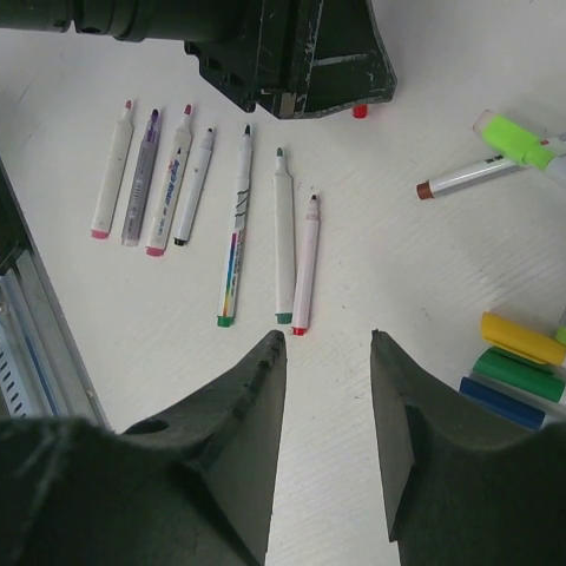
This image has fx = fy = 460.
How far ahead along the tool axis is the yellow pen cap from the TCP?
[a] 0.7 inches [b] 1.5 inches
[b]
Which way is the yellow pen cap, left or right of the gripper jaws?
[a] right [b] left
[a]
